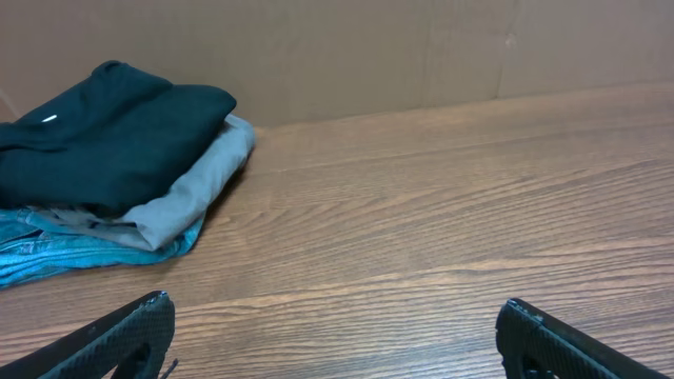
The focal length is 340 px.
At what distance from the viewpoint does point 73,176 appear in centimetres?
30.9

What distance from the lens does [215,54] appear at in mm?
524

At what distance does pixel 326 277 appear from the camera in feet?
1.029

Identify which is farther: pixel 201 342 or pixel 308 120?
pixel 308 120

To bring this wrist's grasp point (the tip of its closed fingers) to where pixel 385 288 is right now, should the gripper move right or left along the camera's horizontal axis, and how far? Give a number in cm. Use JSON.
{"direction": "right", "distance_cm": 4.2}

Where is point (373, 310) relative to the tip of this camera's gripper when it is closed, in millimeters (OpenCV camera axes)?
(30, 65, 186)

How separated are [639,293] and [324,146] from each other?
39.4cm

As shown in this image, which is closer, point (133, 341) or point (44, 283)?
point (133, 341)

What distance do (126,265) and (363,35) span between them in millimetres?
453

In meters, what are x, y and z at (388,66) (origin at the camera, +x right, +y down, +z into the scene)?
(0.083, -0.207, 0.572)

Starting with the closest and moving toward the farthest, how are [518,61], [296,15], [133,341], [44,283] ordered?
[133,341] → [44,283] → [296,15] → [518,61]

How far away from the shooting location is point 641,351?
238 millimetres

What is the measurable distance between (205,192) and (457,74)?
466 mm

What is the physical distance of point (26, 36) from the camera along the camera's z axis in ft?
1.560

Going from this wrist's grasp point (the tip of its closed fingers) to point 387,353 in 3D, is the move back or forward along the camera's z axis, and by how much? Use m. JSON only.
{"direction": "forward", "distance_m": 0.156}

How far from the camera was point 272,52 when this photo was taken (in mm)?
534

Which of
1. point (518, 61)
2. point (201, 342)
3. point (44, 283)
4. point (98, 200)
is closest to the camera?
point (201, 342)

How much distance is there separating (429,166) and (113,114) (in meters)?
0.398

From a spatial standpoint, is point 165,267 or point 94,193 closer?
point 94,193

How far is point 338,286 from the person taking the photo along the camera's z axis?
304 mm

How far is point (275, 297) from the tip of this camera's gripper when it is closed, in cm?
22.0

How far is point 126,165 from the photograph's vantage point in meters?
0.332

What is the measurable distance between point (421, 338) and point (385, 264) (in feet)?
0.258

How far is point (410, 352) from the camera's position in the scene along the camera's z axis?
0.250 metres

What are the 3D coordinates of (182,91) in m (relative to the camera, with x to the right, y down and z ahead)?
(-0.201, -0.128, 0.440)

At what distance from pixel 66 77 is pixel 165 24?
0.178 meters

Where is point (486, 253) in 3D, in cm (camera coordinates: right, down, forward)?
(14.0, 6.0, 32.4)
